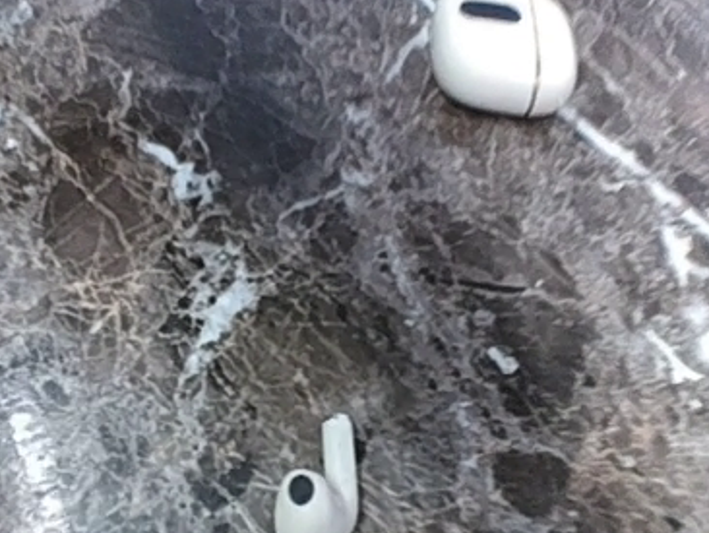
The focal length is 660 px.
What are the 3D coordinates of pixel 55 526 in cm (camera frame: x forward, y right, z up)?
(12.0, -6.2, -5.3)

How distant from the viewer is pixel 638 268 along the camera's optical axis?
167 mm

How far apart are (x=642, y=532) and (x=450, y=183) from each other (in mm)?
102

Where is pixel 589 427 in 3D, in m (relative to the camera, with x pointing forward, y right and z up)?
(0.141, 0.054, -0.036)

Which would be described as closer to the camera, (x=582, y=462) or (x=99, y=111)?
(x=582, y=462)

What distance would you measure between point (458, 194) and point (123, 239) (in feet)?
0.291

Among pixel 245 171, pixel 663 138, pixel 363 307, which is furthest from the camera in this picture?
pixel 663 138

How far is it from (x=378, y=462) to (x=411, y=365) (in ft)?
0.079

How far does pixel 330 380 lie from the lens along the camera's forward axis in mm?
144

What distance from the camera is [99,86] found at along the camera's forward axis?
0.195 metres

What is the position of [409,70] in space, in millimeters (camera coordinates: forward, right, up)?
(206, 18, 62)

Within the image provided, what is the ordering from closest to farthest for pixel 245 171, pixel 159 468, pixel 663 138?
pixel 159 468 → pixel 245 171 → pixel 663 138

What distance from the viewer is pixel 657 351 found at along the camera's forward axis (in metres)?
0.153

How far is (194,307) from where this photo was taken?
15.2 cm

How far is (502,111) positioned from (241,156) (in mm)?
77

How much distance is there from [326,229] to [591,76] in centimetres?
11.4

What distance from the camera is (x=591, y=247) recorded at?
170 millimetres

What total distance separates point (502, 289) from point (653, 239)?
0.051 m

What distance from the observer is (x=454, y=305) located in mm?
157

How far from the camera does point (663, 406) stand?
0.475ft

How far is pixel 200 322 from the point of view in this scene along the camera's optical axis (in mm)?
150

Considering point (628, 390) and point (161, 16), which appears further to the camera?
point (161, 16)

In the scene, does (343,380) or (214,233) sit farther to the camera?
(214,233)
